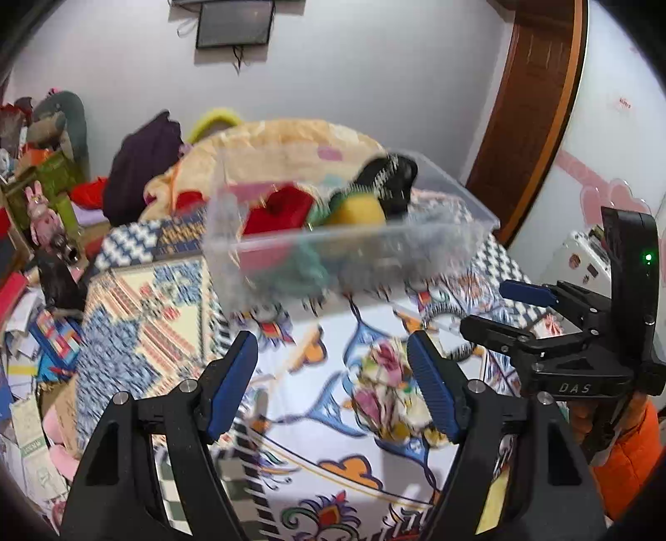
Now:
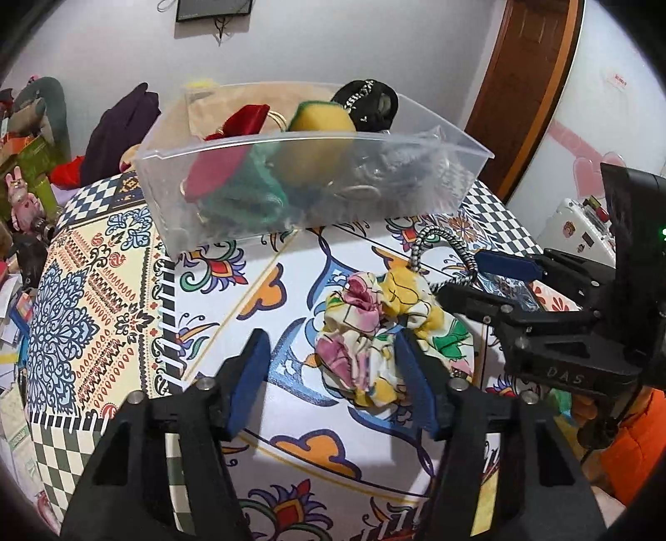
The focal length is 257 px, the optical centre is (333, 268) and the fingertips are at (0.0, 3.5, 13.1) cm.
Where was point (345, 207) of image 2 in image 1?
[370, 271]
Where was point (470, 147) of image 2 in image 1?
[480, 218]
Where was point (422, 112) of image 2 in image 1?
[439, 177]
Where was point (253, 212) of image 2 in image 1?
[297, 283]
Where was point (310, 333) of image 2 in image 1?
[346, 384]
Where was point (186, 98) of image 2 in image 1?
[223, 160]
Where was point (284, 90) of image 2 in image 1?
[313, 155]
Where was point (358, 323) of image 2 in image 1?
[387, 380]
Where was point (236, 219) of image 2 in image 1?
[281, 287]
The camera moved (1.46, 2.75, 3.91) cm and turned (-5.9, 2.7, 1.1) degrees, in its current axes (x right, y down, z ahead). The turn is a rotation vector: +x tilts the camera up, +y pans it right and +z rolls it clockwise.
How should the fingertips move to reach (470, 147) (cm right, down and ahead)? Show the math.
Match in image 1: (480, 218)
Lens distortion: too large to triangulate
Depth by eye ≈ 19.3 cm
Right of the camera ≈ 12.6 cm
Down from the camera ≈ -11.2 cm
Offset = (right, down, depth) − fingertips = (12.6, -11.2, 19.3) − (0.0, 3.5, 13.1) = (12.6, -14.7, 6.2) cm
Between the fingers? no
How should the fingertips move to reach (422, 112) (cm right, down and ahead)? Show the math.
Match in image 1: (439, 177)
Lens distortion: too large to triangulate
Depth by eye ≈ 23.6 cm
Right of the camera ≈ 9.9 cm
Down from the camera ≈ -17.6 cm
Offset = (right, down, depth) − fingertips = (9.9, -17.6, 23.6) − (0.0, 3.5, 13.1) = (9.9, -21.1, 10.5) cm
Between the fingers? no
